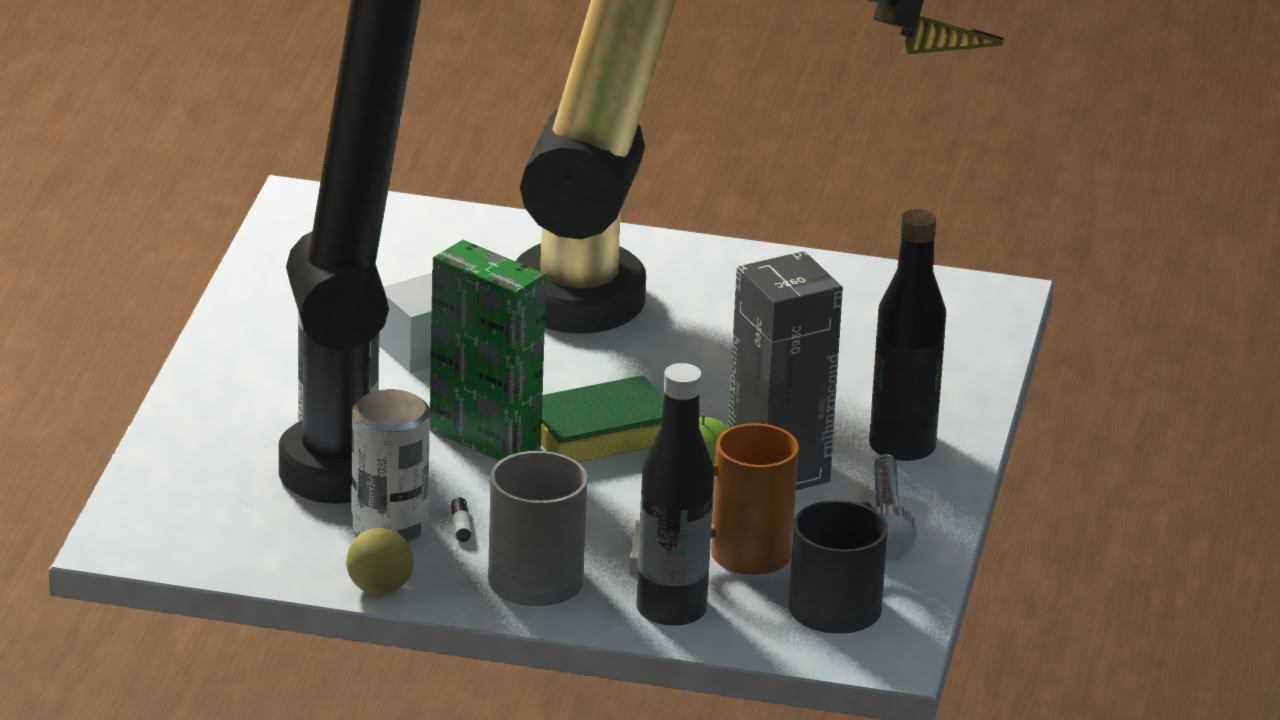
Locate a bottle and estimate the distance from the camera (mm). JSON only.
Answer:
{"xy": [909, 348], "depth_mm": 4646}

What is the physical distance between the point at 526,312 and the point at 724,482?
0.802ft

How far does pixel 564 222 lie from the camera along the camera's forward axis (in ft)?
15.827

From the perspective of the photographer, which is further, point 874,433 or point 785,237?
point 785,237

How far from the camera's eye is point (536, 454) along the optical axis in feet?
14.766

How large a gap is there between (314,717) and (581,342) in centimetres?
76.8

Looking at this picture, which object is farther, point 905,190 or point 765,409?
point 905,190

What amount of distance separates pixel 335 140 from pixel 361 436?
0.254 metres

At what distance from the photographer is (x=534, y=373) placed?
15.258 ft

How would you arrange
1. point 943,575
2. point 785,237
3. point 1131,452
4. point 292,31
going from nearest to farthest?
point 943,575
point 1131,452
point 785,237
point 292,31

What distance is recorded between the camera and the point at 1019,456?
594.8cm

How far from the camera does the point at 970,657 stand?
5602 mm

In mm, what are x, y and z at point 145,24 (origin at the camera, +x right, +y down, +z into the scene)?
(-630, -427, 6762)

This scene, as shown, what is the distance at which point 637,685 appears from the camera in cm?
553.5

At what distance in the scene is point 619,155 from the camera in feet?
15.794

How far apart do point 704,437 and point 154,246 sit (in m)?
1.788

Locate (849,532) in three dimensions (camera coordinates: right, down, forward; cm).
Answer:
(17.8, 14.6, 450.4)

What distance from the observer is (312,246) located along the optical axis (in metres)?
4.522
